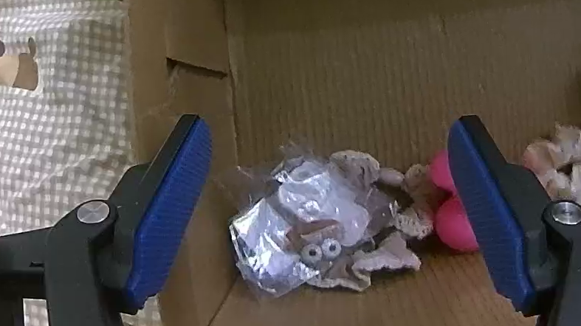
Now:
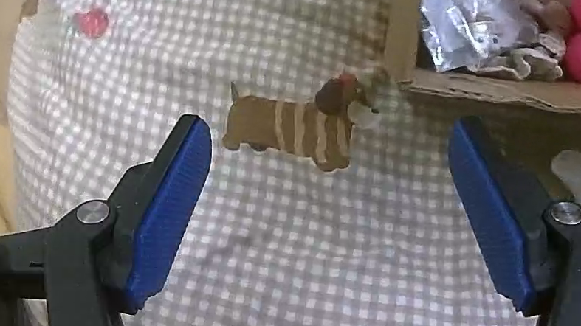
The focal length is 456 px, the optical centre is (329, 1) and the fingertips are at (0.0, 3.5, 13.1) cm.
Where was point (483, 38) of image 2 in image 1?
[316, 250]
